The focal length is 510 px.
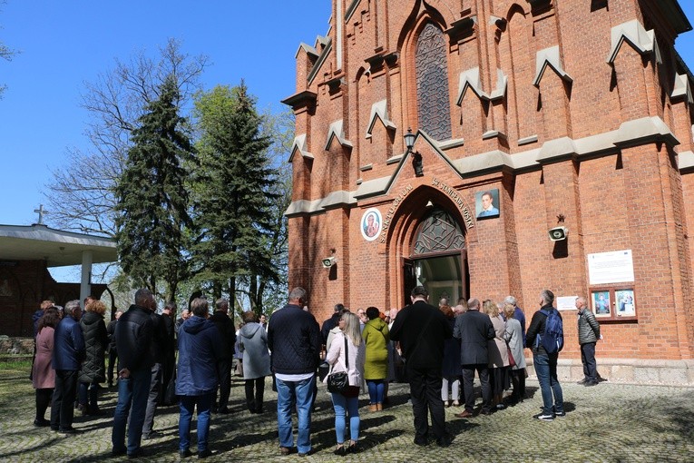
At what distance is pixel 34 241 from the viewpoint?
2333 centimetres

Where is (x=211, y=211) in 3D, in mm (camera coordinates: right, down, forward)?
(-6090, -920, 23125)

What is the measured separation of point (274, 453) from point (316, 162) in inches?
520

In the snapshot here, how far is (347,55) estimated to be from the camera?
18125mm

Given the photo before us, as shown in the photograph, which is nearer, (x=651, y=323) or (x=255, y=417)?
(x=255, y=417)

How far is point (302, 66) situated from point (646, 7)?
36.8 feet

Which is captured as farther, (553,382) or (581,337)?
(581,337)

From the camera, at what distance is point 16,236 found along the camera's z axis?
22578 mm

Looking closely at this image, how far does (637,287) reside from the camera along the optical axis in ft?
36.2

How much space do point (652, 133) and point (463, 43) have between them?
586 centimetres

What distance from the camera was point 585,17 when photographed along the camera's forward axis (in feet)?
41.7

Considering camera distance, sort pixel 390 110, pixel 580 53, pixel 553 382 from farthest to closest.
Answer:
pixel 390 110 > pixel 580 53 > pixel 553 382

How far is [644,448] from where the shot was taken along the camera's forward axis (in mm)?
5703

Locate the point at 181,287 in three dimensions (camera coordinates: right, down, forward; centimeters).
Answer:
(-1046, 353, 3250)

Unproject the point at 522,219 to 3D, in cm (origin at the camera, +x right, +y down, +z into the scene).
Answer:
(444, -31, 1295)

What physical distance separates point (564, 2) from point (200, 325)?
12240mm

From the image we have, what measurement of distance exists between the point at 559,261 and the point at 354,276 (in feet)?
21.2

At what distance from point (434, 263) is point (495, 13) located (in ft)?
27.9

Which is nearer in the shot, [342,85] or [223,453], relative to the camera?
[223,453]

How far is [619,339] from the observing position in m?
11.2

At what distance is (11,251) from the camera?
26547 millimetres

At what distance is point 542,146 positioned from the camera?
12828 millimetres

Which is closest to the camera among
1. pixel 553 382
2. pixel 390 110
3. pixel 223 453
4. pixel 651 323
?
pixel 223 453
